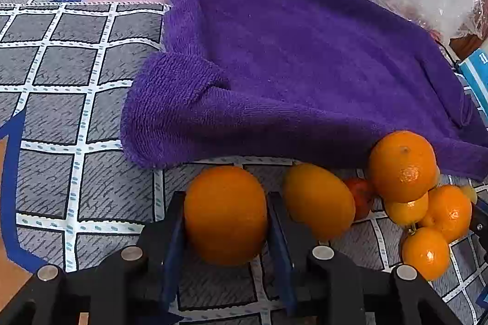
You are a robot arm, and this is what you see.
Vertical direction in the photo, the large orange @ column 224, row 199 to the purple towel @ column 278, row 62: up.
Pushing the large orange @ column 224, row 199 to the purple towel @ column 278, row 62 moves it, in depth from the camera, farther
